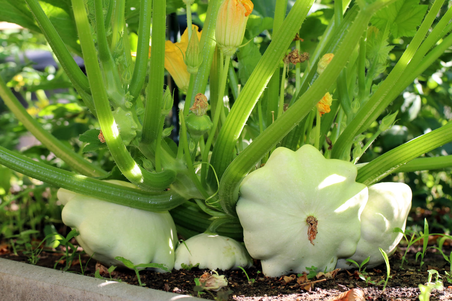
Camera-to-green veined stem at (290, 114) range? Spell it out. Seven hundred twenty-nine millimetres.
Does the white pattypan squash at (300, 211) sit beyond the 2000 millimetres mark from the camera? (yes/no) No.
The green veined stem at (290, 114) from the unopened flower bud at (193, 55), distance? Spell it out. One hundred sixty-two millimetres.
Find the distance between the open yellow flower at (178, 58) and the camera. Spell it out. Eight hundred ninety millimetres.
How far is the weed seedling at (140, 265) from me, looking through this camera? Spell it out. Eight hundred twenty-five millimetres.
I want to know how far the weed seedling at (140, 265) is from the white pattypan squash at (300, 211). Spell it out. Two hundred thirty-one millimetres.
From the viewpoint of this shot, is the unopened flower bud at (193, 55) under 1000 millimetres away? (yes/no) Yes.
